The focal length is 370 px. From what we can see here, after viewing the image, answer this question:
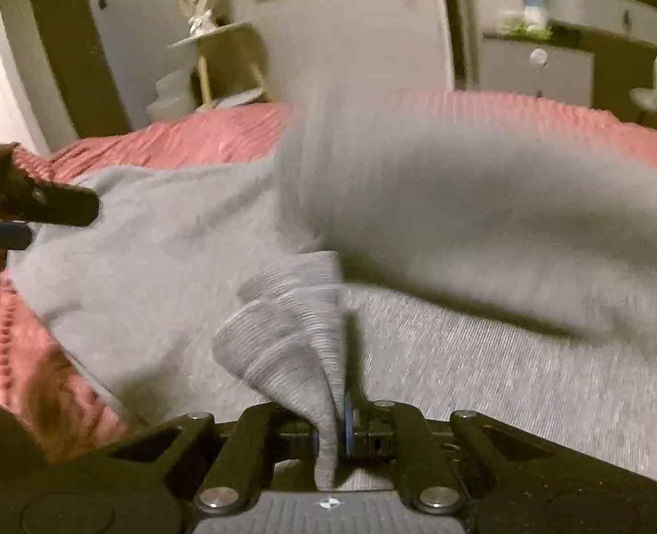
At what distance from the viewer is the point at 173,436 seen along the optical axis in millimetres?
77

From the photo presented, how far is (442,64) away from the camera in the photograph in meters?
1.542

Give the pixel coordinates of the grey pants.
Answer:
[474,362]

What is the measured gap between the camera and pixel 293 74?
1934mm

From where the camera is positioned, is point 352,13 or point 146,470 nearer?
point 146,470

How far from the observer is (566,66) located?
1015 millimetres

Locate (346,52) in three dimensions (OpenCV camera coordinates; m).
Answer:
(0.089, -1.139, 1.745)

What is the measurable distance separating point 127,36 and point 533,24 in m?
2.551

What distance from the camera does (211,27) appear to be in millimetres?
1647

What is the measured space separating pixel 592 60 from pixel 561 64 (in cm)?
13.6

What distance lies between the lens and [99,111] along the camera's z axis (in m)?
2.365

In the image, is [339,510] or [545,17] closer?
[339,510]

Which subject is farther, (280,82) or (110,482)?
(280,82)

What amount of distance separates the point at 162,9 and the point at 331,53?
1224 millimetres

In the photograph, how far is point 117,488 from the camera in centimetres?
5.0

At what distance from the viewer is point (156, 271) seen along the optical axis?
0.279 metres

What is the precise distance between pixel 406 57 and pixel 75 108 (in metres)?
2.365

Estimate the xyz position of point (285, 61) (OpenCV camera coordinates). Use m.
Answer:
(-0.241, -1.178, 1.903)
